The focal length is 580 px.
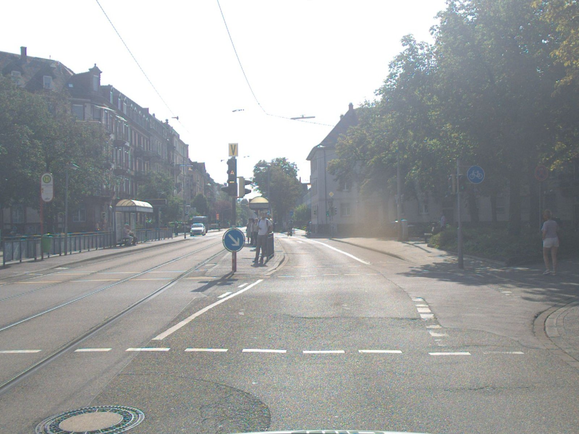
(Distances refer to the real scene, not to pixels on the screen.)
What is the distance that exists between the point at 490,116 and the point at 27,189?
1403 inches

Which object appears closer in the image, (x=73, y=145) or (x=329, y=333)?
(x=329, y=333)

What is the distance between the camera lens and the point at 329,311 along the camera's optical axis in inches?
392

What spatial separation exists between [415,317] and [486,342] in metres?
2.15

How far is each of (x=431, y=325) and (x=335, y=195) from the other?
211 feet

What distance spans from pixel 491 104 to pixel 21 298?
17580 millimetres

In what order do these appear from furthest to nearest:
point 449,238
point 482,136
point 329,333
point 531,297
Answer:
point 449,238
point 482,136
point 531,297
point 329,333

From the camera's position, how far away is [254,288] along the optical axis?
1375cm

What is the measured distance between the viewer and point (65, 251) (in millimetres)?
27440

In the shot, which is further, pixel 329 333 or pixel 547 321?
pixel 547 321

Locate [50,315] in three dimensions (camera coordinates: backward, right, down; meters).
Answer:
(-9.90, -4.00, 1.58)

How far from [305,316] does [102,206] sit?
65155 millimetres

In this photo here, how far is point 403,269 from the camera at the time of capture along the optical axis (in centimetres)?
1933

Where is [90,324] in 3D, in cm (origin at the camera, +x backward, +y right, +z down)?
(-891, -300, 155)

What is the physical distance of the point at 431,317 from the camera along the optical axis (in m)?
9.56

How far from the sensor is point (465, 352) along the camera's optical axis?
22.5 ft

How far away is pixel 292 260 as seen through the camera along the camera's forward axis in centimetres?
2381

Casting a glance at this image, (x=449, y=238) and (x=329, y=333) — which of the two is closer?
(x=329, y=333)

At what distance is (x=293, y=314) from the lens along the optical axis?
9905 mm

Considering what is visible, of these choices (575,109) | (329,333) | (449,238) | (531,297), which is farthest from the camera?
(449,238)

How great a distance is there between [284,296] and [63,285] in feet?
21.2

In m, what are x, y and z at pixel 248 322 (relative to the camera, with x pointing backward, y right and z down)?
(-8.85, -0.63, 1.52)

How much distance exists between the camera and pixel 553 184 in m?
56.1
